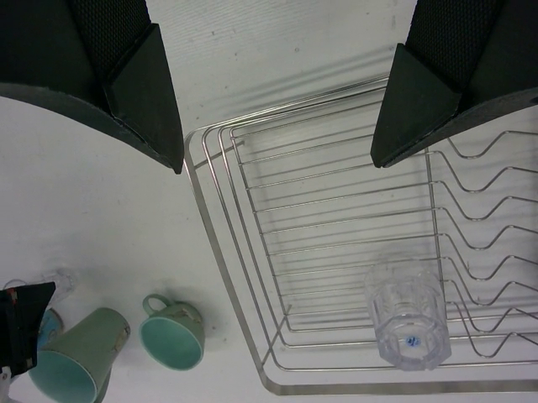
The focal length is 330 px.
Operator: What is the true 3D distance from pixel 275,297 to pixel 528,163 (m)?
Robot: 0.330 m.
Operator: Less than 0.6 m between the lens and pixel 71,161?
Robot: Yep.
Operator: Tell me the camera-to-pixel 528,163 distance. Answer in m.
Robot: 0.329 m.
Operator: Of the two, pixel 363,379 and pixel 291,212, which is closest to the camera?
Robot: Pixel 291,212.
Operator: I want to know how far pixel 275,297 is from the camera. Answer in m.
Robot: 0.452 m.
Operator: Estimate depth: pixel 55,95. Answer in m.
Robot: 0.068 m.
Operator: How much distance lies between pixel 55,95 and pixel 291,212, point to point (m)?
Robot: 0.345 m.
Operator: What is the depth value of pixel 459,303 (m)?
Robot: 0.400 m.
